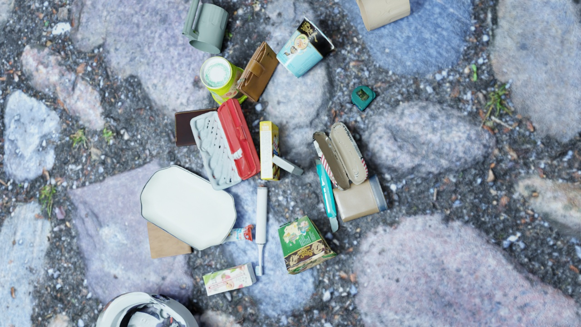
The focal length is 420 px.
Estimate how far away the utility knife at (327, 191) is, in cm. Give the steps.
Edges: (319, 159), (335, 231)
Actual span across the view: about 18.2 cm
Apparent span = sqrt((335 - 319)^2 + (231 - 159)^2) = 74 px
Distance = focal length * actual span / apparent span = 420 * 18.2 / 74 = 103.3 cm
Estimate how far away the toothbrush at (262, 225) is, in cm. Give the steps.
Edges: (262, 187), (259, 276)
Actual span across the view: about 22.3 cm
Apparent span = sqrt((262 - 259)^2 + (276 - 187)^2) = 89 px
Distance = focal length * actual span / apparent span = 420 * 22.3 / 89 = 105.2 cm
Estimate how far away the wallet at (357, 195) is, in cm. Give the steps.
Edges: (337, 207), (382, 191)
Actual span across the view: about 11.6 cm
Apparent span = sqrt((382 - 337)^2 + (207 - 191)^2) = 48 px
Distance = focal length * actual span / apparent span = 420 * 11.6 / 48 = 101.5 cm
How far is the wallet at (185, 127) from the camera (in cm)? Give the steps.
Edges: (176, 146), (216, 108)
Actual span across the view: about 14.5 cm
Apparent span = sqrt((216 - 176)^2 + (146 - 108)^2) = 55 px
Distance = focal length * actual span / apparent span = 420 * 14.5 / 55 = 110.7 cm
